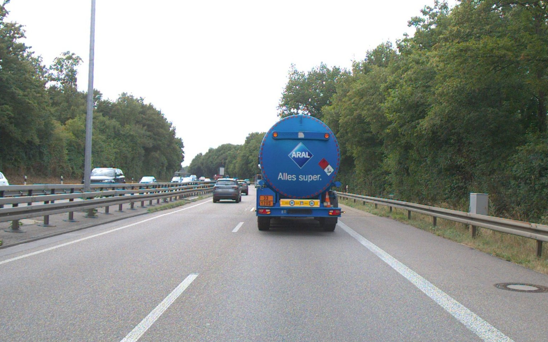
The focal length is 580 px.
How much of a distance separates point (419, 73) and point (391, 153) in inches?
405

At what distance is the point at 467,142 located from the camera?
2409 centimetres

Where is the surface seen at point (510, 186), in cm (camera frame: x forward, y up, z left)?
(2102, -55, -881)

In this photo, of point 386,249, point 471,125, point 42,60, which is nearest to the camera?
point 386,249

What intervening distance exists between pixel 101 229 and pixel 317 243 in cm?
719

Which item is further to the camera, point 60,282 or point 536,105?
point 536,105

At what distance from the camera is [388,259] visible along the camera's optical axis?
1167 centimetres

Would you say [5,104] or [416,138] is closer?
[416,138]

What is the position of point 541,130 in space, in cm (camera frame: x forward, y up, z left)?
(2075, 144, -986)

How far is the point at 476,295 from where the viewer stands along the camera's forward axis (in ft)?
25.9

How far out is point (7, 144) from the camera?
51.8 meters

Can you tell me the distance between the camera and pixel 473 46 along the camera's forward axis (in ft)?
61.4

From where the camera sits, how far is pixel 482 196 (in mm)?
18767

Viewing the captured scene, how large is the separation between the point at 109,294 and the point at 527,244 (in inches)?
399

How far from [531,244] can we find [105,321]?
34.1ft

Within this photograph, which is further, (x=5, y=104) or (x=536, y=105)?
(x=5, y=104)

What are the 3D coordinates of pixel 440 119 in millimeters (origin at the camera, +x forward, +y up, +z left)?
(23279, 2003, -6804)

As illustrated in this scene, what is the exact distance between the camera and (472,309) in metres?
7.01

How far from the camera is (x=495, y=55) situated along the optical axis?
58.2ft

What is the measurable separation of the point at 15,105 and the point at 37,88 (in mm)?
2893

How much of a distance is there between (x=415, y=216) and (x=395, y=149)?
15.7m

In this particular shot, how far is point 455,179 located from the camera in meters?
26.3

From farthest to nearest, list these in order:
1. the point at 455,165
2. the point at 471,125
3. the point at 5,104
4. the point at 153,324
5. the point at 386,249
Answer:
the point at 5,104 → the point at 455,165 → the point at 471,125 → the point at 386,249 → the point at 153,324
